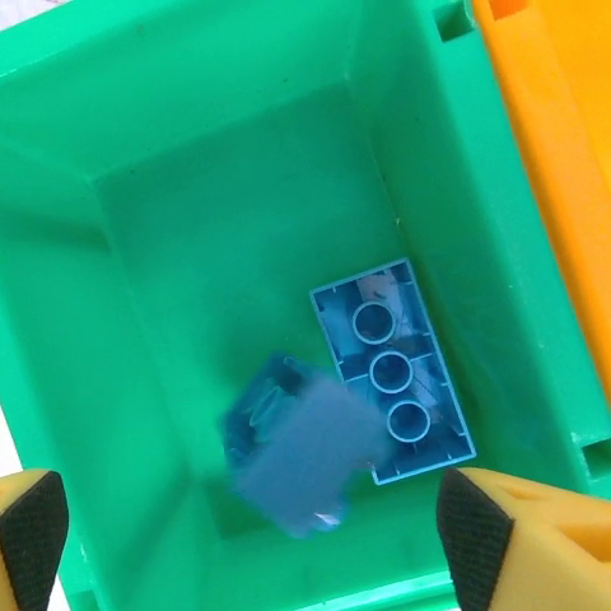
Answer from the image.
> The gripper needs to line up with the blue brick at (393, 372); what side-to-side move does that take?
Right: 1.8in.
> Hey, is the green bin at (40, 191) within 2in of your fingertips right now? Return a boolean.
False
> What's the forward offset of the blue brick at (393, 372) from the fingertips along the tool axis?
2.4in.
